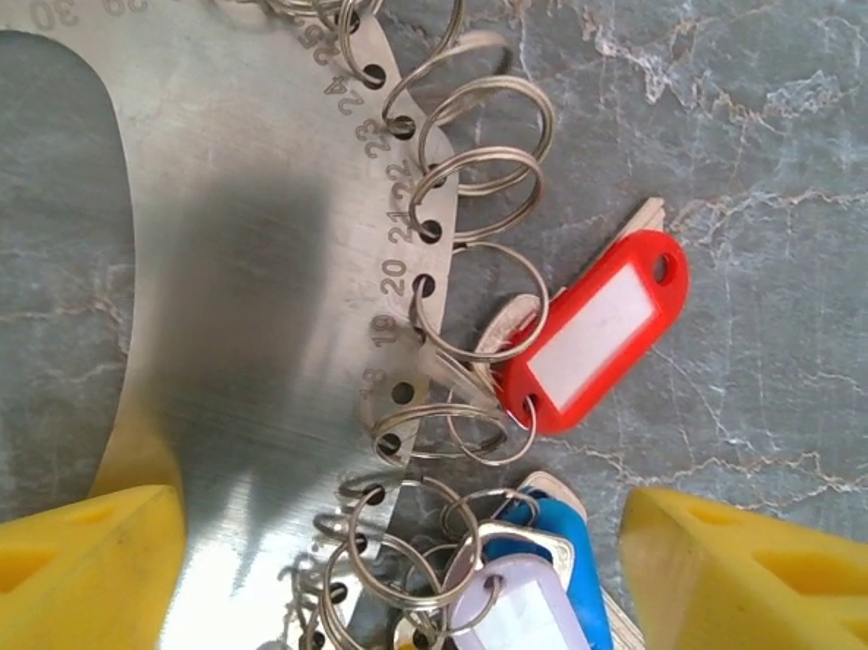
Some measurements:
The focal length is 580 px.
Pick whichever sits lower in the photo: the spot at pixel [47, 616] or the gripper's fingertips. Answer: The spot at pixel [47, 616].
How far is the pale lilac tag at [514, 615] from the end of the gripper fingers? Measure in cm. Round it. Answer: Roughly 3cm.
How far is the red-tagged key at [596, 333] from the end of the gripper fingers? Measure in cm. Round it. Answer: Roughly 5cm.
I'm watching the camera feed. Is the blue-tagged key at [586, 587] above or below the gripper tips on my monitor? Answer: Below.
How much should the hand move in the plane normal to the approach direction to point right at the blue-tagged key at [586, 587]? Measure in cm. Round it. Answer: Right 4cm, down 3cm.
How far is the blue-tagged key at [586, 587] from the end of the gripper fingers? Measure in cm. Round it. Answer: Roughly 5cm.
